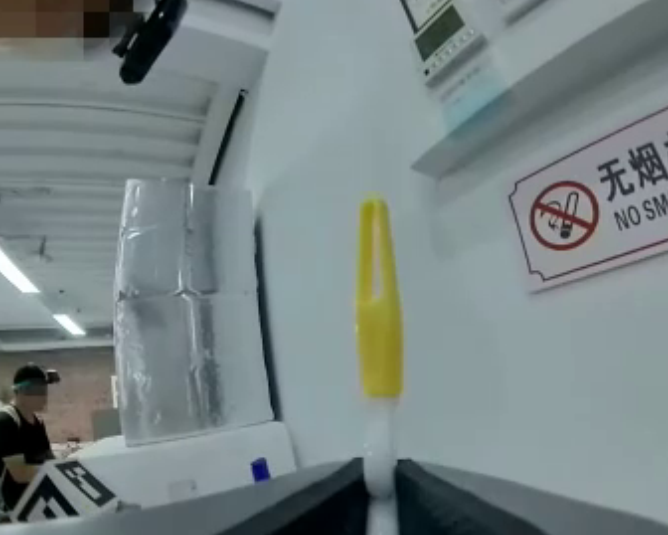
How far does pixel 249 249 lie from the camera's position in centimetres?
86.1

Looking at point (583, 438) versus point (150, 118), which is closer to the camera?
point (583, 438)

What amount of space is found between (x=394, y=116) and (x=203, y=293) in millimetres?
596

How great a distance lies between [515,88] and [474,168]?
0.102 m

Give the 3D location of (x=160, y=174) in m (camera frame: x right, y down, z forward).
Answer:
(-1.271, -0.698, 2.096)

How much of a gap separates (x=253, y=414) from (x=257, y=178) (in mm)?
750

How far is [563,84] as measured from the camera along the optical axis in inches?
8.56

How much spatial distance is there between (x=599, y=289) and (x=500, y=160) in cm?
17.2

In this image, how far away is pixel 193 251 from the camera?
0.781 meters

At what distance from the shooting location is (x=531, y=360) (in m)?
0.233

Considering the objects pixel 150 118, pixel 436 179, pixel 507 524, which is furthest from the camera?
pixel 150 118

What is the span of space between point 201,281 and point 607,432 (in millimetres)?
828

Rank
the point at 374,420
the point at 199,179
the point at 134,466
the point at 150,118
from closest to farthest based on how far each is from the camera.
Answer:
the point at 374,420 → the point at 134,466 → the point at 150,118 → the point at 199,179

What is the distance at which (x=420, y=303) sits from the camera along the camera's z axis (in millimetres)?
368

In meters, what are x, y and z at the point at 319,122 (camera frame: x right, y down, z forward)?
(-0.040, -0.332, 0.674)

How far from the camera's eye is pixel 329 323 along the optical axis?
0.548 m

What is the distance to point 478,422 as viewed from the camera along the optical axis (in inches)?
10.67

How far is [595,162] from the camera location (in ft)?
0.661

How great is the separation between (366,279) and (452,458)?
30.7 centimetres

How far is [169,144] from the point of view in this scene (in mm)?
1870

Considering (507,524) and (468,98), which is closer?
(507,524)

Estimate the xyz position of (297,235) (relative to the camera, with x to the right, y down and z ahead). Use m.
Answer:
(-0.084, -0.073, 0.696)

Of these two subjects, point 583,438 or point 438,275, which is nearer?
point 583,438
